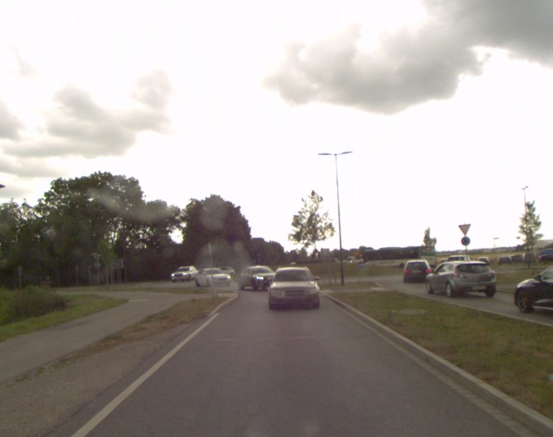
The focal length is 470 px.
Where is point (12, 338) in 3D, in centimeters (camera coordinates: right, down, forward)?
(-726, 331, 1248)

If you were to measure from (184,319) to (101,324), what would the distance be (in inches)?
110

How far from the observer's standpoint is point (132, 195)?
67318 millimetres

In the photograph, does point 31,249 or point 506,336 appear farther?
point 31,249

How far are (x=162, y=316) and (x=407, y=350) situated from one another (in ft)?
32.4

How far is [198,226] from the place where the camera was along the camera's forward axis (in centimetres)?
7356

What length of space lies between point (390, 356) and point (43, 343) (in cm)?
879

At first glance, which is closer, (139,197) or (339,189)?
(339,189)

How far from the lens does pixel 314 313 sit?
591 inches

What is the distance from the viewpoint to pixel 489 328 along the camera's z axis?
10096 mm

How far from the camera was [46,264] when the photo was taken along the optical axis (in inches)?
2717

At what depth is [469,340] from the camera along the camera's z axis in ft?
28.6

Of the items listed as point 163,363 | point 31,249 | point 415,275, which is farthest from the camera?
point 31,249

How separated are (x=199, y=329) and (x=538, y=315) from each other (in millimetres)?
9282

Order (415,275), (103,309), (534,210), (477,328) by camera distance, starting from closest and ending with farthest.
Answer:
1. (477,328)
2. (103,309)
3. (415,275)
4. (534,210)

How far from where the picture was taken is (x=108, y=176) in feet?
220

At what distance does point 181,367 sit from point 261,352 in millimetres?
1663

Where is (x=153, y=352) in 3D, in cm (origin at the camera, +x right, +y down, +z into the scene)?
(-259, 280, 954)

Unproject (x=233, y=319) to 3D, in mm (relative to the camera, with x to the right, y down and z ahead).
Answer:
(-1366, 3124, 14276)

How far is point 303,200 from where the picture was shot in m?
51.1

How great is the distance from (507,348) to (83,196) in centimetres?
6470

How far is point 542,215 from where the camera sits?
34474mm

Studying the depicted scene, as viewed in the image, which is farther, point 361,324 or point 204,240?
point 204,240
